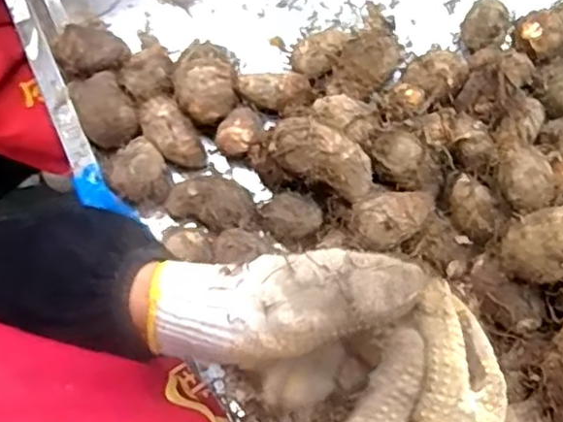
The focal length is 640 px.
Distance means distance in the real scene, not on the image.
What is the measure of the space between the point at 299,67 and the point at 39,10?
0.817 ft

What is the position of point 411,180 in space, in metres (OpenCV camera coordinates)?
(0.103, -0.024, 0.492)

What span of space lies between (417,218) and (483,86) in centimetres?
12.3

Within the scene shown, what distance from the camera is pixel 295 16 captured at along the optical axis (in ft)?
1.964

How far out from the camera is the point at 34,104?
2.287ft

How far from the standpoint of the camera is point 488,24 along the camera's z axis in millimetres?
533

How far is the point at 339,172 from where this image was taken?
0.484 meters

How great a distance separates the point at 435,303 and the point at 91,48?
394 millimetres

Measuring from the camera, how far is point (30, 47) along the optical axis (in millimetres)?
585

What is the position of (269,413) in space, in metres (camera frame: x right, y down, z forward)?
(-0.007, 0.158, 0.505)

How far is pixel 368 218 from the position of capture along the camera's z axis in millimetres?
471

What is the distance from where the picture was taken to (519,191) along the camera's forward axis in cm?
42.9

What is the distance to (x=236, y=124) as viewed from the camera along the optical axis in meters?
0.541

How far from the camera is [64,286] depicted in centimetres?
33.2

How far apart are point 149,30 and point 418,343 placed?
439 millimetres

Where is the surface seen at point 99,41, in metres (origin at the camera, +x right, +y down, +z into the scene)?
(-0.145, -0.140, 0.563)

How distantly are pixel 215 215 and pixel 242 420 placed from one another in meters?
0.161
